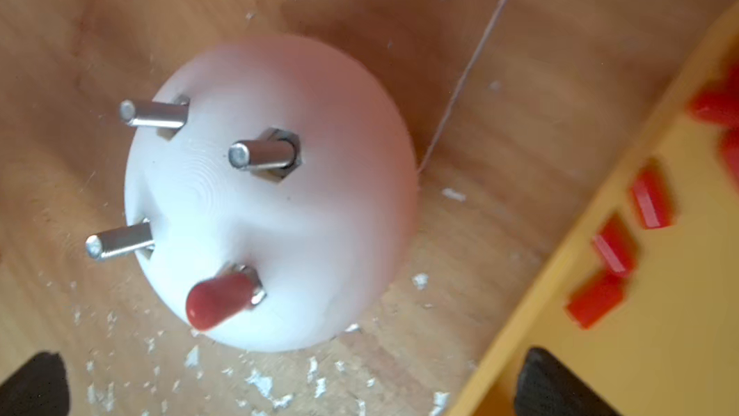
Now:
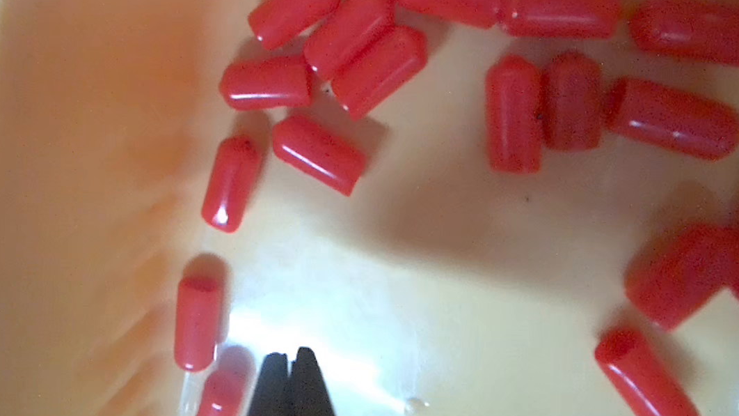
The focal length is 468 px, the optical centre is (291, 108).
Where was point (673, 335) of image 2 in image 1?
out of view
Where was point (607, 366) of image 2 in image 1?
out of view
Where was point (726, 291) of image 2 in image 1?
out of view
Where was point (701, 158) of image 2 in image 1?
out of view
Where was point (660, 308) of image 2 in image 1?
out of view
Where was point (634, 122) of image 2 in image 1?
out of view
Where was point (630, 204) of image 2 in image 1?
out of view
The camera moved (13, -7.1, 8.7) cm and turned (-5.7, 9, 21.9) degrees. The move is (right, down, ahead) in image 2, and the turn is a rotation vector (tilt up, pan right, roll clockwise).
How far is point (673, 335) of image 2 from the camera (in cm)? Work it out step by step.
Match in image 1: out of view, so can't triangulate
Depth: about 10.6 cm
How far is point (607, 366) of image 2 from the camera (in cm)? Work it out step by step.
Match in image 1: out of view, so can't triangulate
Depth: about 10.5 cm
